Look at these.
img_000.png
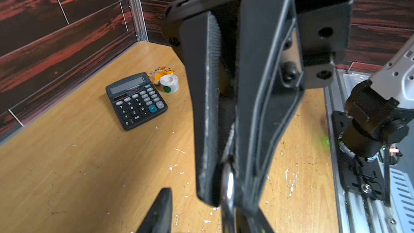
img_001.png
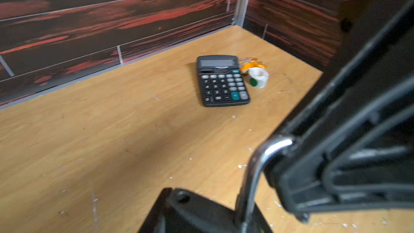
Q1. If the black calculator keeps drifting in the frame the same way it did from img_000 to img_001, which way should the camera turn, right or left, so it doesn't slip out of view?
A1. right

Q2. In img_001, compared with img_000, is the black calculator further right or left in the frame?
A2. right

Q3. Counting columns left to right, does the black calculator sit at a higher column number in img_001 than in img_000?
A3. yes

